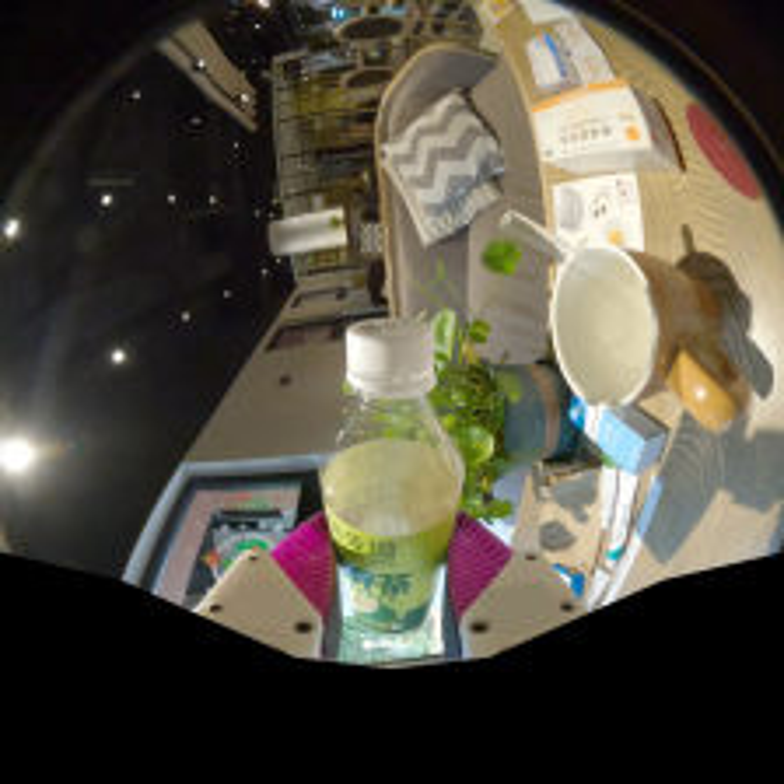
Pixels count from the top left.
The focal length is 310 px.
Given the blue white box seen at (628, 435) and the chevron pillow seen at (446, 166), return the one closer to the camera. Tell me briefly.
The blue white box is in front.
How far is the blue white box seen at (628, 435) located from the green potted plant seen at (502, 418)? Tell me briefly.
The distance is about 0.131 metres.
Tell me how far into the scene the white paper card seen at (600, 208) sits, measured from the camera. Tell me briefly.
Estimated at 0.208 metres.
